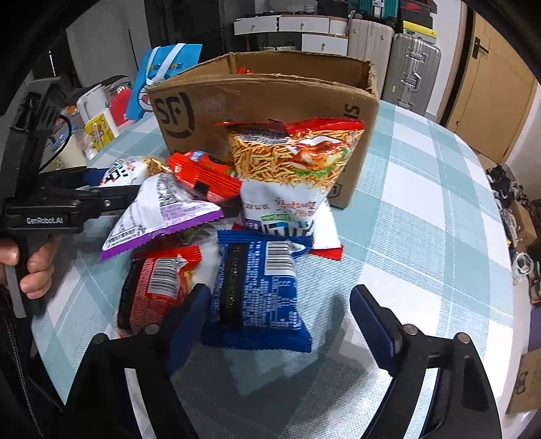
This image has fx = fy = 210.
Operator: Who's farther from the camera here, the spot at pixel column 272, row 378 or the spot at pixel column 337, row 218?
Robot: the spot at pixel column 337, row 218
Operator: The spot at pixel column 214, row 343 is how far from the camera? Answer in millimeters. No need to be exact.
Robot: 119 mm
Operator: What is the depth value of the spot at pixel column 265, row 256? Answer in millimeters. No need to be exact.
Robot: 138 mm
